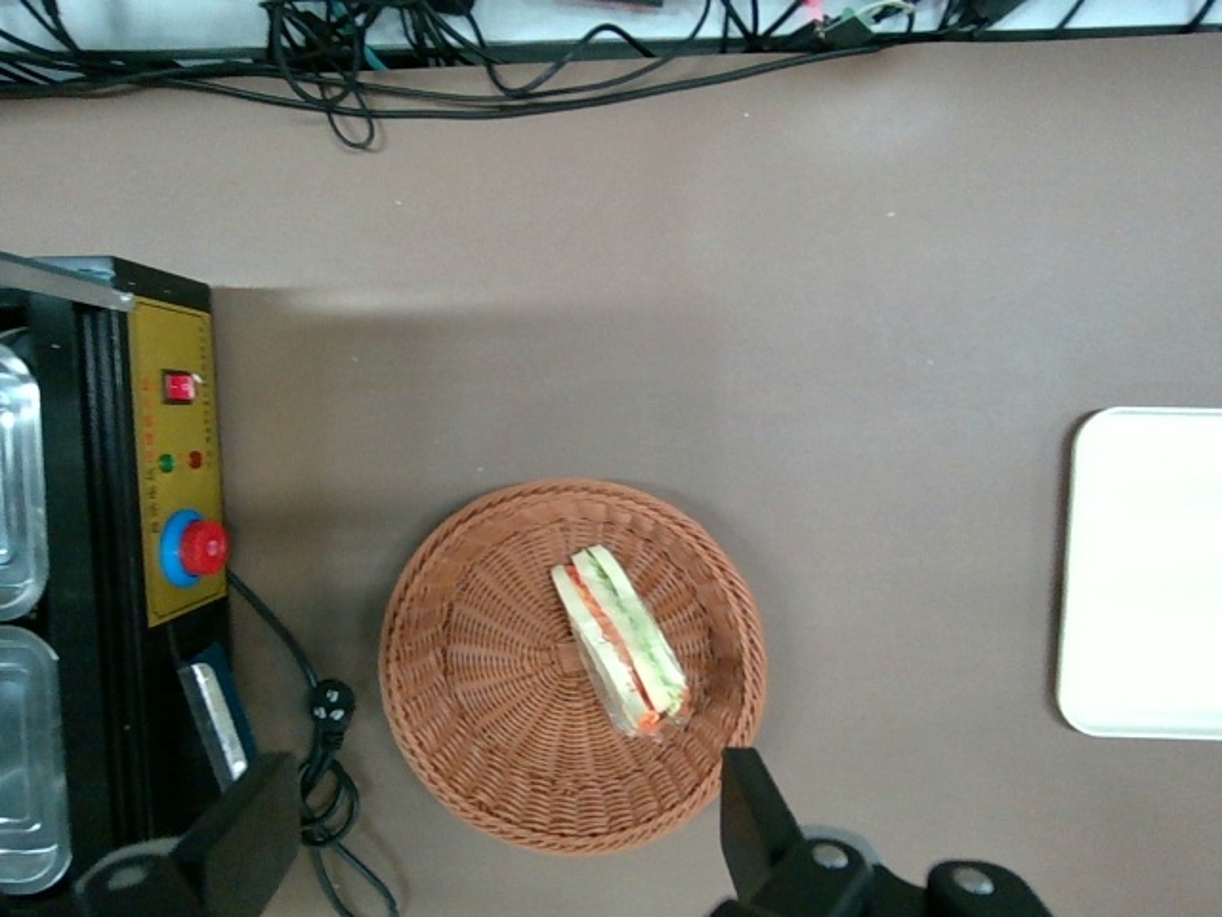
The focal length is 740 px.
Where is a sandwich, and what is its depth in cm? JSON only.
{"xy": [638, 677], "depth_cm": 49.6}
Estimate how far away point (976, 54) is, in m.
0.581
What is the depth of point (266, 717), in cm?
62.2
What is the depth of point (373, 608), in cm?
61.8
